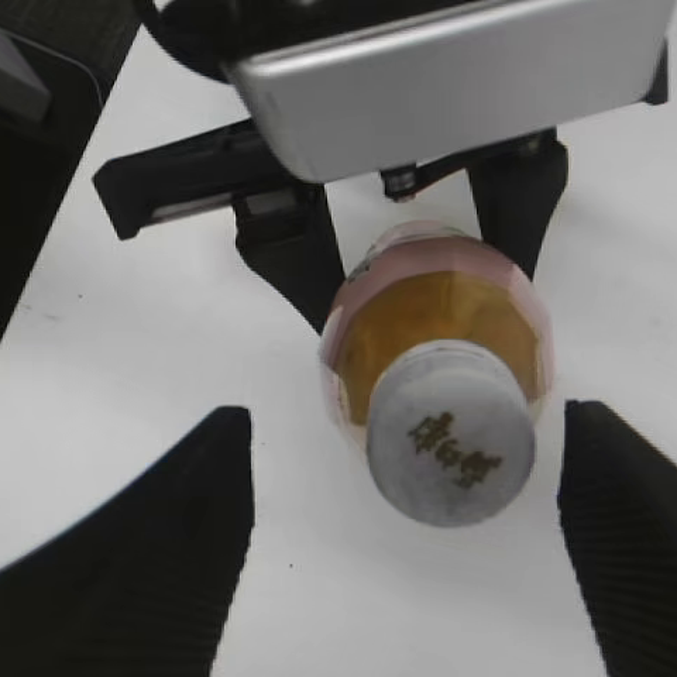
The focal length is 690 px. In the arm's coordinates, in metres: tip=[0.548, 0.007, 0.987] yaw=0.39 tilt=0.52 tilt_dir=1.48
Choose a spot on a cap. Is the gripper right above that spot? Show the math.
Cap: pixel (452, 437)
Spot straight below the gripper: (412, 458)
Gap right in the image ~ 0.007 m
Gap up in the image ~ 0.004 m
Image right, in the arm's axes = (cos(yaw), sin(yaw)) = (cos(0.39), sin(0.39)) = (0.925, 0.380)
Image up, in the arm's axes = (-sin(yaw), cos(yaw)) = (-0.380, 0.925)
Move = gap right * image right + gap up * image up = 0.007 * (0.925, 0.380) + 0.004 * (-0.380, 0.925) = (0.005, 0.006) m
New position = tip + move = (0.548, 0.007) + (0.005, 0.006) = (0.553, 0.013) m
Distance to move = sqrt(0.005**2 + 0.006**2) = 0.008 m
Lined up (within 0.02 m)? 0.008 < 0.02, so yes
